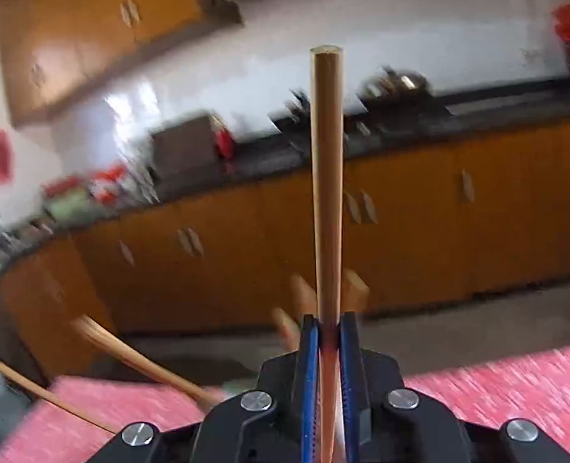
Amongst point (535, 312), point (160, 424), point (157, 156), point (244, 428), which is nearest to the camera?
point (244, 428)

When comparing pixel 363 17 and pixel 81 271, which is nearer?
pixel 363 17

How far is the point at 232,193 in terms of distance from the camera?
1.519 metres

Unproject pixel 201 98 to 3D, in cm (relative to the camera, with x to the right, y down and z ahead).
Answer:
(-47.1, -72.3, 199.4)

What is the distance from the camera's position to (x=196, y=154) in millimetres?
2032

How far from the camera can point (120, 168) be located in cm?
222.5

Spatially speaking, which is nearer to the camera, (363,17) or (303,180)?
(303,180)

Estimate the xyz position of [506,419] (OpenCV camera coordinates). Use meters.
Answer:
(0.226, 0.199, 0.318)

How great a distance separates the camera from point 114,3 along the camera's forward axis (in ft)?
5.040

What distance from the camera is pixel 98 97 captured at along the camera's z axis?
2.178m

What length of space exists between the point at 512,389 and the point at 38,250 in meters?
1.960

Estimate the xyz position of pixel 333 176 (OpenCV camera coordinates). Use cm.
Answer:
(1.0, -1.2, 8.2)

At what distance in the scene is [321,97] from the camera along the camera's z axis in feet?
0.243

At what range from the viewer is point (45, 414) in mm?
529

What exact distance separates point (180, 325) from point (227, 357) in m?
0.345

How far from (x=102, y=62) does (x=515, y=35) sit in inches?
80.94

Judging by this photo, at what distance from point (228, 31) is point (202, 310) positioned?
1427mm

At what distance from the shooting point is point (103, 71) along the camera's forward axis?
172.8 cm

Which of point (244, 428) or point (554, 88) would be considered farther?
point (554, 88)

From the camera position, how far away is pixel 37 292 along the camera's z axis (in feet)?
5.148

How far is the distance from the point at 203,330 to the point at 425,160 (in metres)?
1.302

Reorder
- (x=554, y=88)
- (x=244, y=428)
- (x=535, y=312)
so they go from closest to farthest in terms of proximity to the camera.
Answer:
(x=244, y=428)
(x=535, y=312)
(x=554, y=88)

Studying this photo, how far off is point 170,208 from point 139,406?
1.192m
